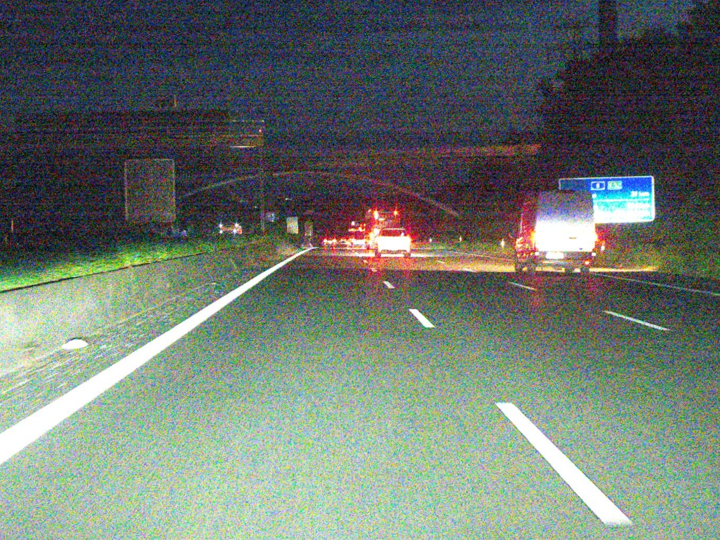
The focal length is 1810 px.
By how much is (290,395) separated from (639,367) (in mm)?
5143

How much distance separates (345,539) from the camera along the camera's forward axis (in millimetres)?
8791

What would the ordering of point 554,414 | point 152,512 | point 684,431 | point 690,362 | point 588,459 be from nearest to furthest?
point 152,512
point 588,459
point 684,431
point 554,414
point 690,362

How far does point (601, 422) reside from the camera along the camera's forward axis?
556 inches

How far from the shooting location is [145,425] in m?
13.6

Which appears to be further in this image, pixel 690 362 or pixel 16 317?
pixel 690 362

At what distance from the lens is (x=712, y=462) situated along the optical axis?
1183 cm

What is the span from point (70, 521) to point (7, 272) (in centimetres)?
1033

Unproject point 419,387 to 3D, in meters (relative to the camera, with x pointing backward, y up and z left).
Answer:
(-17.07, -1.10, -0.56)

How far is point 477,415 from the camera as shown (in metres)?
14.6

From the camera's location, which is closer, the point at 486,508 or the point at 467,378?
the point at 486,508

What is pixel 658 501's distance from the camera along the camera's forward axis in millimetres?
10112

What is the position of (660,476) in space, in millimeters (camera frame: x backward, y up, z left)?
(-11135, -1263, -1845)

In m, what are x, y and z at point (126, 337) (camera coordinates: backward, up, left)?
(-24.12, -0.90, 3.11)

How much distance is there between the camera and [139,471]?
11.1 metres

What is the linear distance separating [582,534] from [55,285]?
13.4m

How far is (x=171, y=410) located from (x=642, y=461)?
4.44 meters

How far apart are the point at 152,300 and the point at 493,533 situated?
2223 centimetres

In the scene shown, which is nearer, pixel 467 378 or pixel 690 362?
pixel 467 378

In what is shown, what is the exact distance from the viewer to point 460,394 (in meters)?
16.4

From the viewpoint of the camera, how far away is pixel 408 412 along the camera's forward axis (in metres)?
14.8

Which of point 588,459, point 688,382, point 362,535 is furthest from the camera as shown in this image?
point 688,382

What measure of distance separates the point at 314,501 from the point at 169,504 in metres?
0.80
